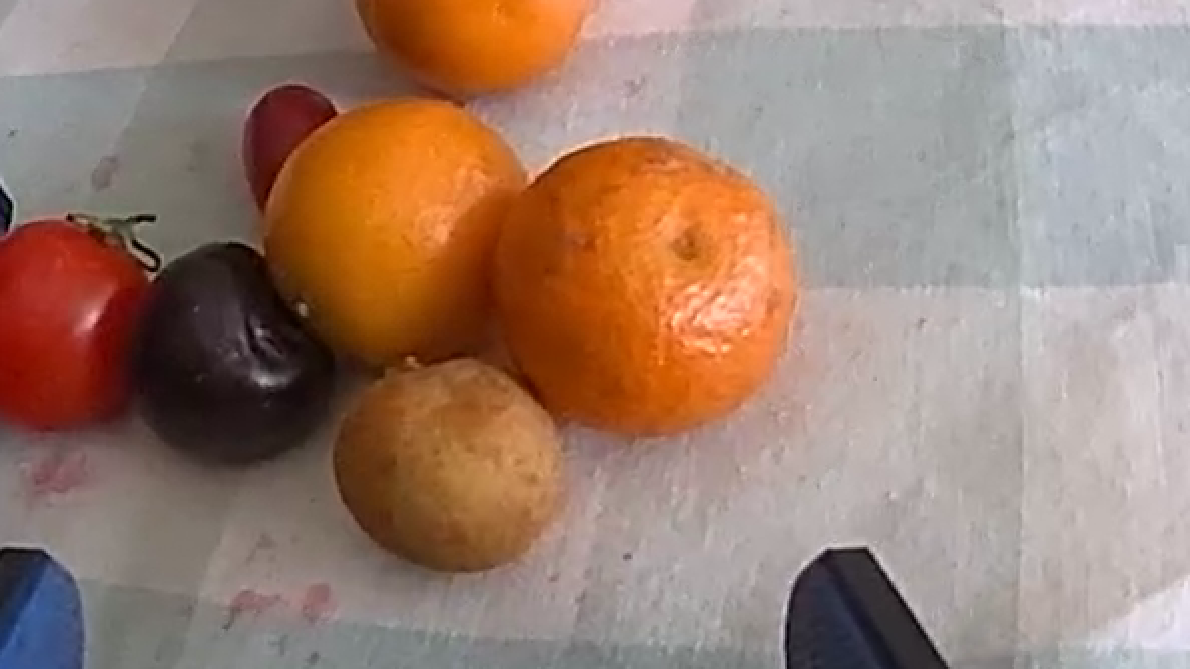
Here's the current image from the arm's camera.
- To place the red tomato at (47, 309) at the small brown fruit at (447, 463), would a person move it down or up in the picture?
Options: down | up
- down
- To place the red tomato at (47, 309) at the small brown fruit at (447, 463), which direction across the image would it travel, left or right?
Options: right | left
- right
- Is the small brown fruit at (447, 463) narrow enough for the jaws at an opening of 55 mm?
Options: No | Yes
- Yes
